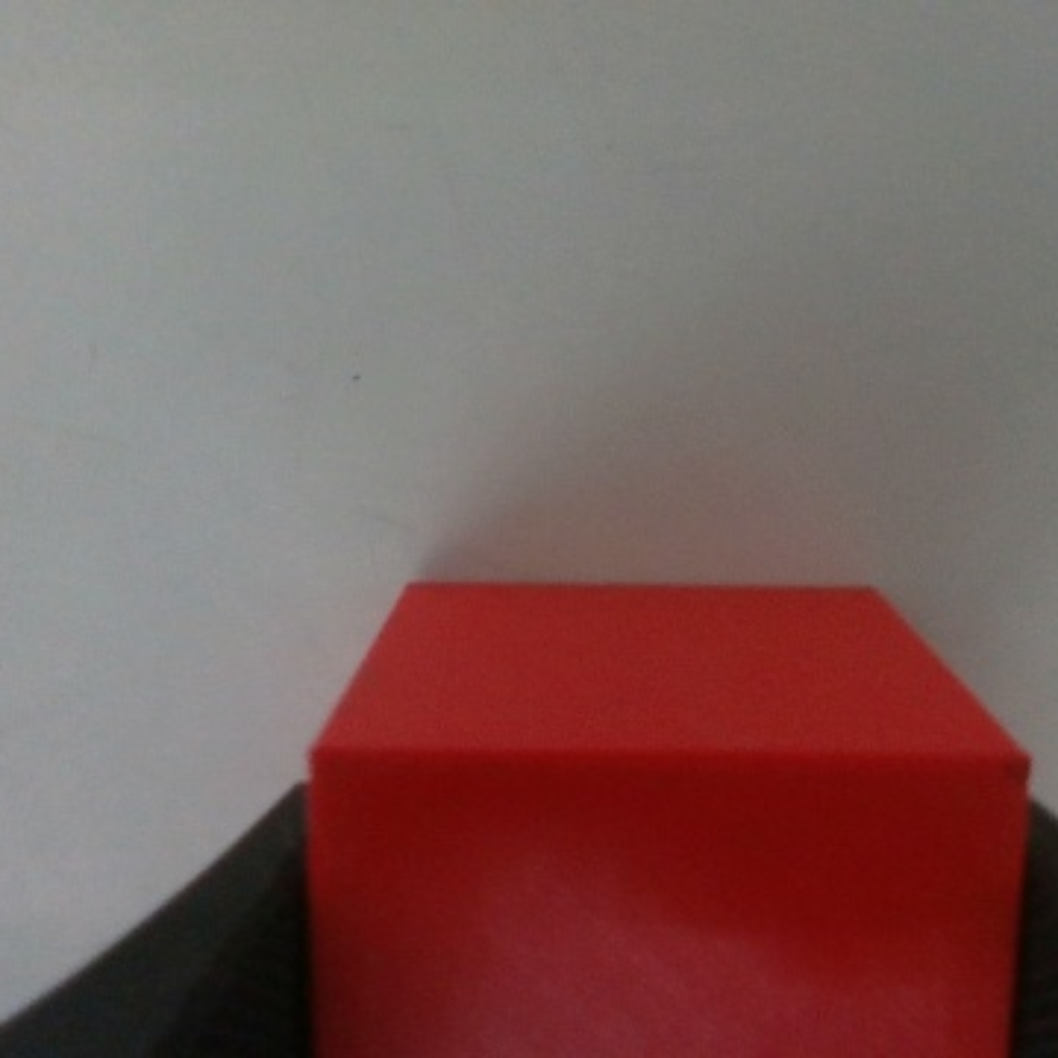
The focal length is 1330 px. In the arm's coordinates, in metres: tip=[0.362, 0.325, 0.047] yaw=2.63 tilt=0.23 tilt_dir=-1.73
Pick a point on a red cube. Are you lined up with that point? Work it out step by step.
Red cube: pixel (671, 789)
Where the gripper would land: (650, 880)
Offset right in the picture ≈ 0.002 m
Offset up in the picture ≈ 0.017 m
Picture right, in the arm's axes = (cos(yaw), sin(yaw)) = (cos(2.63), sin(2.63)) = (-0.872, 0.490)
Picture up, in the arm's axes = (-sin(yaw), cos(yaw)) = (-0.490, -0.872)
Move = offset right * picture right + offset up * picture up = 0.002 * (-0.872, 0.490) + 0.017 * (-0.490, -0.872) = (-0.010, -0.014) m
Goal = tip + move = (0.362, 0.325) + (-0.010, -0.014) = (0.352, 0.311) m
Length of the move = sqrt((-0.010)^2 + (-0.014)^2) = 0.017 m
Lined up (within 0.02 m)? 0.017 < 0.02, so yes
